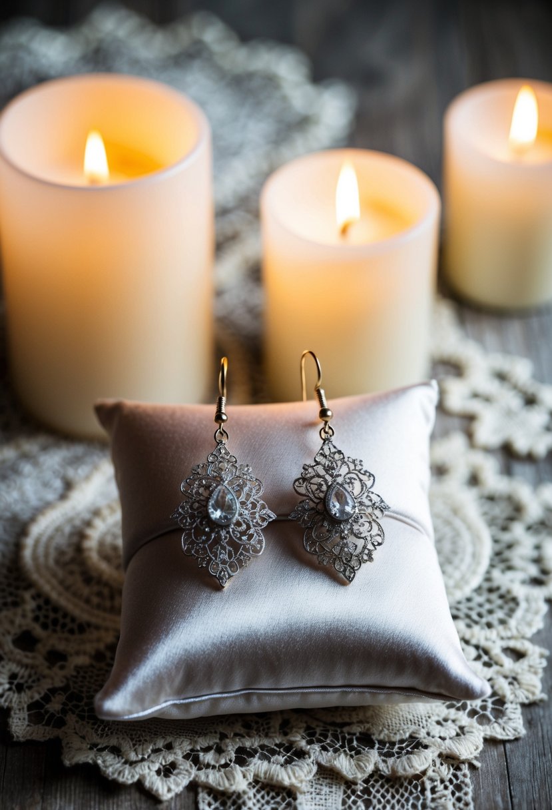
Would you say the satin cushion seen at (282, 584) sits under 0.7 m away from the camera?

Yep

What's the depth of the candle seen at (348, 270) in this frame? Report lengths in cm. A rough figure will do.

About 40 cm

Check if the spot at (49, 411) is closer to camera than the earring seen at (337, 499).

Nope

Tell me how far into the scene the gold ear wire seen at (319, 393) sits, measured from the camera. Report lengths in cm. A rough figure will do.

About 36 cm

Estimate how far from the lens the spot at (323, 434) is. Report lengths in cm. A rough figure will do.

About 36 cm

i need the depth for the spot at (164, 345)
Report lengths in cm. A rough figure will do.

About 42 cm

